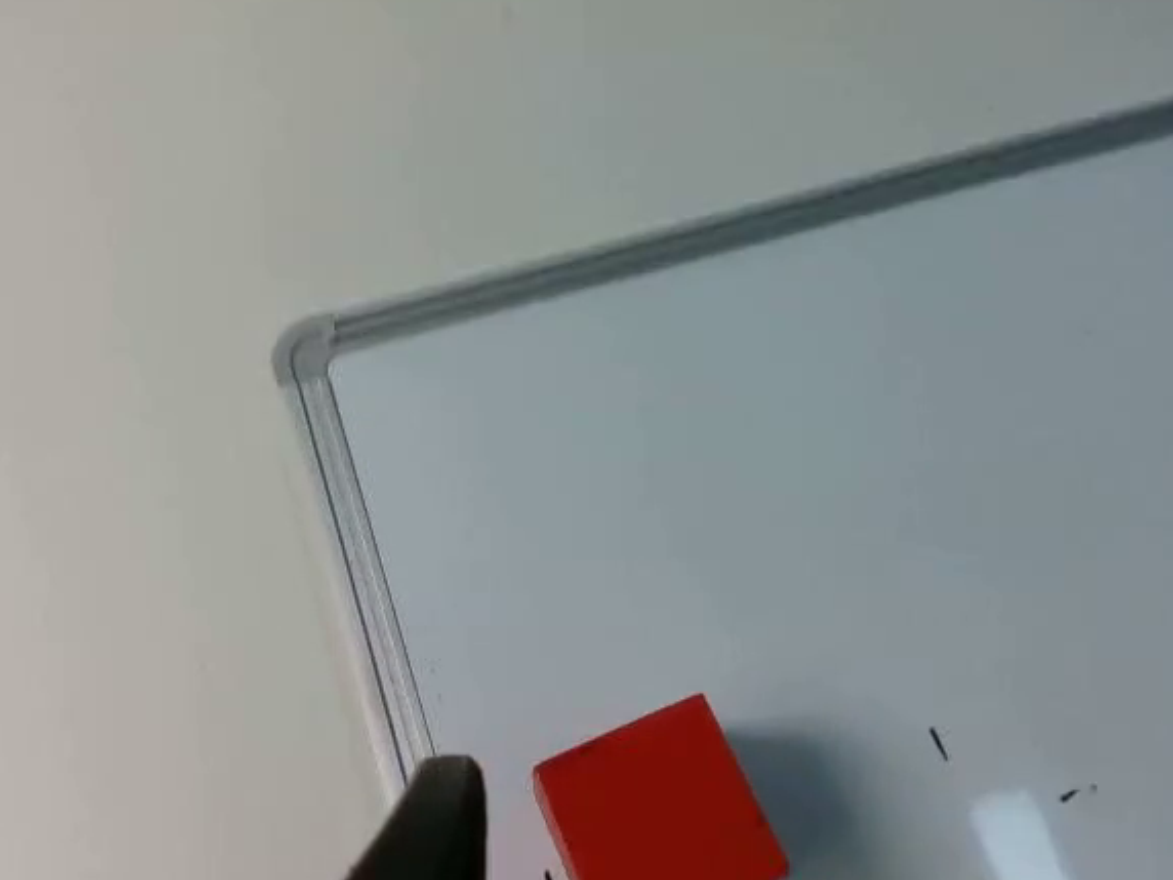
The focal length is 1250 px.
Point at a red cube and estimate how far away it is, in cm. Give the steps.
Pixel: (655, 819)
Endpoints: (564, 865), (745, 784)
Span in pixels = √((745 − 564)² + (865 − 784)²) = 198 px
Real span ≈ 4.9 cm
Depth = focal length × real span ÷ span in pixels = 1250 × 4.9 ÷ 198 = 30.9 cm
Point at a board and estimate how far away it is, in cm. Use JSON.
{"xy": [833, 462], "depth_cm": 41.5}
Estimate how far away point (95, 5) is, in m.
0.513
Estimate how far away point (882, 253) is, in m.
0.456
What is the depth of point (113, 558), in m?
0.398
